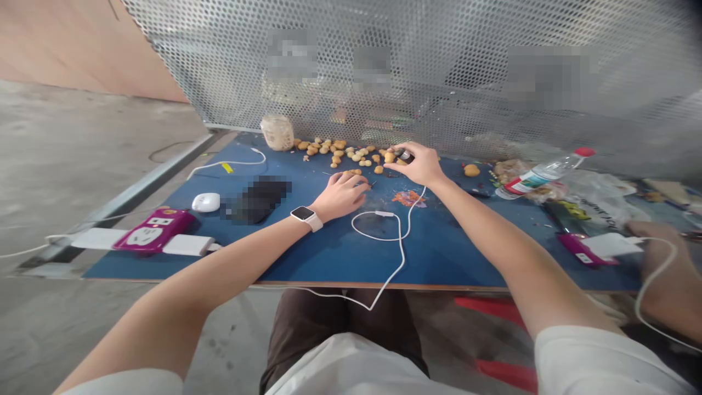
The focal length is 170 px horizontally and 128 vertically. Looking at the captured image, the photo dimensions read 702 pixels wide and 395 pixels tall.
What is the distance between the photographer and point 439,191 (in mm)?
347

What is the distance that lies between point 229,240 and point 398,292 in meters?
0.526

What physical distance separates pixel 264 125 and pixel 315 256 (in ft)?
1.540

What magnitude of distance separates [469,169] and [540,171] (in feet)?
0.572

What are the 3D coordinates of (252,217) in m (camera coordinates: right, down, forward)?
(-0.204, 0.049, 0.366)

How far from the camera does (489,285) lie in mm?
334

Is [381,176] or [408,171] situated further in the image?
[381,176]

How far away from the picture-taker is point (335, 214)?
34.4 centimetres

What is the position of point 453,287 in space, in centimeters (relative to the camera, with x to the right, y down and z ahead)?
(20.1, 22.3, 32.6)

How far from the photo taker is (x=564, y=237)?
0.441m

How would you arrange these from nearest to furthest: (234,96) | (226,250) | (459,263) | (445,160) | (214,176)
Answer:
(226,250)
(459,263)
(214,176)
(234,96)
(445,160)

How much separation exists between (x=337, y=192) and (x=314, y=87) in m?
0.511

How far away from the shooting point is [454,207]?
33.9 cm

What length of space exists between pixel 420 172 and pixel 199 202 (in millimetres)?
463

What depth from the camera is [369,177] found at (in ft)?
1.690

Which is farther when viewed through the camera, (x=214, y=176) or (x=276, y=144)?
(x=276, y=144)

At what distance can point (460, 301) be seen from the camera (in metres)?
1.005

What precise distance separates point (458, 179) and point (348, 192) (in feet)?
1.513

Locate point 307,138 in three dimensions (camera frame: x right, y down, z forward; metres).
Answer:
(-0.141, -0.287, 0.601)

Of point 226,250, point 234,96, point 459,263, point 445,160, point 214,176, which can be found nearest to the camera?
point 226,250

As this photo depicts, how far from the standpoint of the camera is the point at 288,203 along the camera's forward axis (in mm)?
403

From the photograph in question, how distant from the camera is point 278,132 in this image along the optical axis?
48.1 cm

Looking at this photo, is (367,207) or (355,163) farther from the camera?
(355,163)
